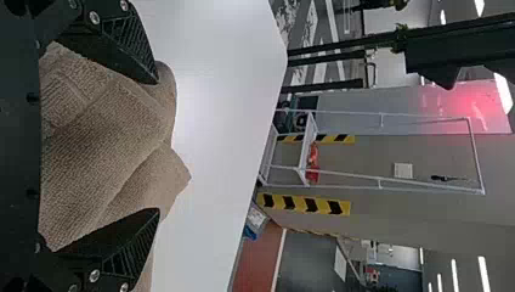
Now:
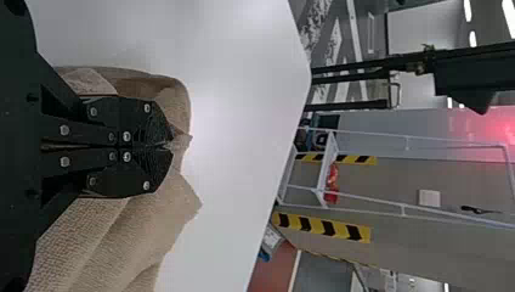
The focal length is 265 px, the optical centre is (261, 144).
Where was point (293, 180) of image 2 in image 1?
[275, 161]
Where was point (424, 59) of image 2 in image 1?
[396, 38]
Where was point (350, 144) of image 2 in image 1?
[329, 123]
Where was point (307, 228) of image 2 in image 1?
[291, 206]
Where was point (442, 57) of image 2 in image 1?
[413, 36]
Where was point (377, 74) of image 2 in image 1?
[353, 54]
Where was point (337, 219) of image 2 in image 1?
[318, 196]
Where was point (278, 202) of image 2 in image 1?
[262, 183]
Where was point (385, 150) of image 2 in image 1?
[362, 128]
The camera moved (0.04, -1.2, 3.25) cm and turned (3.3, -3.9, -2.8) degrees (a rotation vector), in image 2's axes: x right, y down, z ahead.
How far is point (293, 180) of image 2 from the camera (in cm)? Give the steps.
Same point in image 1: (275, 161)
Lens distortion: small
With the camera's turn undone = (275, 161) rotated by (-3.3, 3.9, 2.8) degrees = (292, 178)
Parallax in y = 178 - 180 = -2 px, too small to triangulate
Depth by eye ≈ 238.4 cm
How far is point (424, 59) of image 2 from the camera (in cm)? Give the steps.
Same point in image 1: (396, 38)
Lens distortion: small
With the camera's turn undone = (396, 38) rotated by (-3.3, 3.9, 2.8) degrees = (421, 59)
Parallax in x = 421 - 424 = -3 px, too small to triangulate
Depth by eye ≈ 173.7 cm
